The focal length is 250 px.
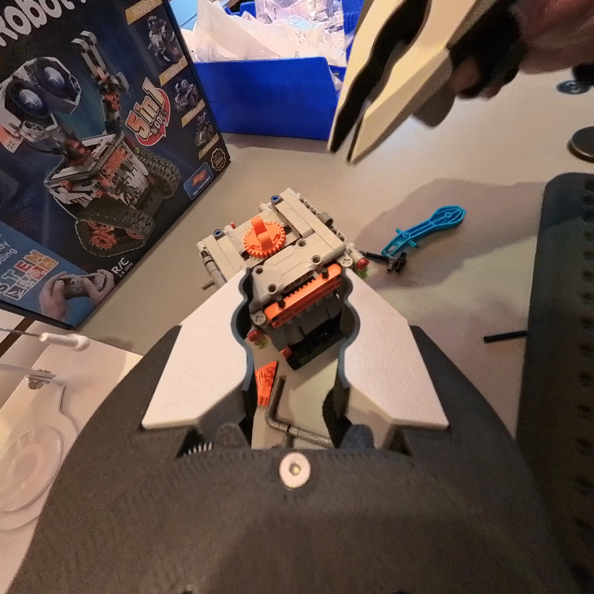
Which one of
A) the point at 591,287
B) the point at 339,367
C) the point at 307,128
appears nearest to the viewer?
the point at 339,367

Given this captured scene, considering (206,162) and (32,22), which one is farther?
(206,162)

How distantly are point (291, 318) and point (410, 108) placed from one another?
140 mm

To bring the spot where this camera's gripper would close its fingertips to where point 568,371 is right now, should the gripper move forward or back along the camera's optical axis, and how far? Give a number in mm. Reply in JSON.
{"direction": "forward", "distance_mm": 21}

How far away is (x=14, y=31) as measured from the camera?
178mm

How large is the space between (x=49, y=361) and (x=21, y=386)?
0.112 ft

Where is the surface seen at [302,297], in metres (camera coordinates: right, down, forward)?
(0.003, 0.000, 0.150)

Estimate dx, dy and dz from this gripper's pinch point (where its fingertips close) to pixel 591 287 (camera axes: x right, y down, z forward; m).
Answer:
(0.228, 0.008, 0.042)

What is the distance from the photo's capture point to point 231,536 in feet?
0.14

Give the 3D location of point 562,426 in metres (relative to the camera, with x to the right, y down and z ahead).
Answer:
(0.170, 0.083, 0.160)

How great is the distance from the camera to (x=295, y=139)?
1.294ft

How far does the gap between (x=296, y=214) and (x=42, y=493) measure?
309 millimetres

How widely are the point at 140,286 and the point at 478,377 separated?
1.188 ft

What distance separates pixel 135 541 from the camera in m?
0.04

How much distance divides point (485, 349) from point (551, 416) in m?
0.06

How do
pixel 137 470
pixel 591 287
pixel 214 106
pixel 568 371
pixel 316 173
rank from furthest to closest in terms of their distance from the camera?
pixel 214 106
pixel 316 173
pixel 591 287
pixel 568 371
pixel 137 470

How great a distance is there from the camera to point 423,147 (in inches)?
13.06

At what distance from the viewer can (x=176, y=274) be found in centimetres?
30.6

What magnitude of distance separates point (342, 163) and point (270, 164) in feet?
0.36

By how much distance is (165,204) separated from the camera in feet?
1.08

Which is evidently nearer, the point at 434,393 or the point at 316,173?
the point at 434,393

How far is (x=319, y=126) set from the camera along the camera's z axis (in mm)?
358

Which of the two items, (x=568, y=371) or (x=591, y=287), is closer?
(x=568, y=371)

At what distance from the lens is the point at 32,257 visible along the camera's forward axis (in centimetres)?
23.6

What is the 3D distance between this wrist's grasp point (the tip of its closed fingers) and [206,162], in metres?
0.30

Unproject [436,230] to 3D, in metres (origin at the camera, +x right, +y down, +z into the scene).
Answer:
(0.147, -0.070, 0.262)

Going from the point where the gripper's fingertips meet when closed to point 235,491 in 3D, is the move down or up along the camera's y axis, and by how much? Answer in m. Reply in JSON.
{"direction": "down", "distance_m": 0.051}
